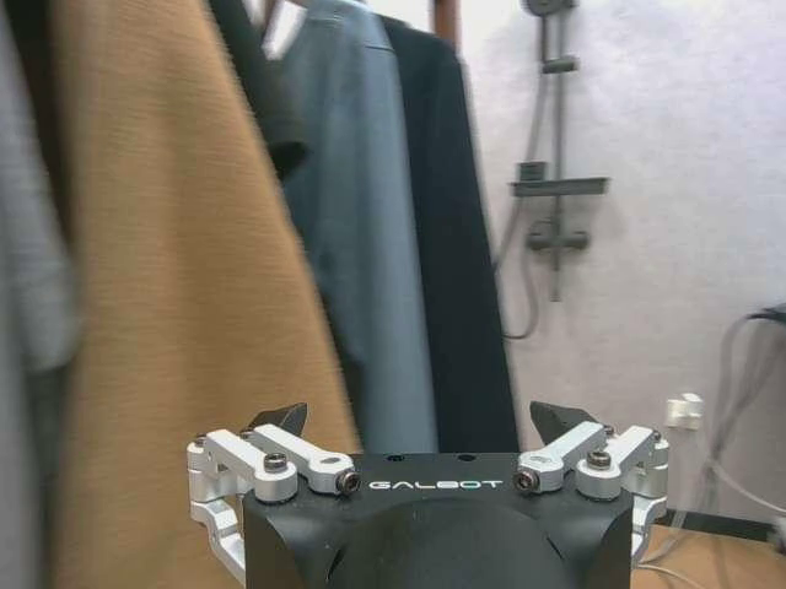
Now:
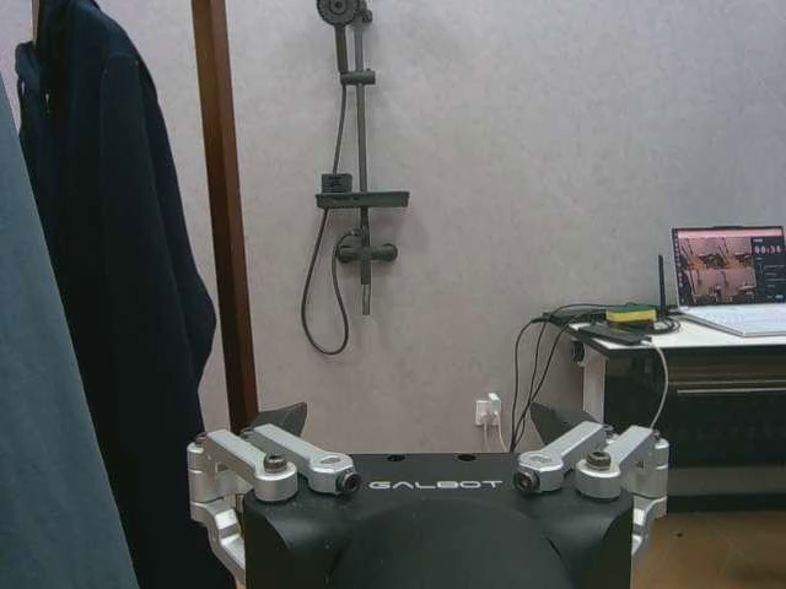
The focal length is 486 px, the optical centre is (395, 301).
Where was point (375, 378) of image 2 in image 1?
[559, 366]
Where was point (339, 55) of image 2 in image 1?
[541, 46]
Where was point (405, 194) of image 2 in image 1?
[603, 180]
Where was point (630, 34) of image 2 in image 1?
out of view
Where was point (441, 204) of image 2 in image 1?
[642, 190]
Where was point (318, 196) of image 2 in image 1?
[511, 185]
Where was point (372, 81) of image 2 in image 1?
[573, 68]
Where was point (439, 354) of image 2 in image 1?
[630, 346]
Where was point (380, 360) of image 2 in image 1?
[566, 348]
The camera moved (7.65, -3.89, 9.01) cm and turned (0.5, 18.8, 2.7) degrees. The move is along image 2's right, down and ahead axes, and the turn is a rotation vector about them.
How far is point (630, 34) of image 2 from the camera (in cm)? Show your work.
Same point in image 1: out of view, so can't triangulate
Depth by eye ≈ 145.6 cm
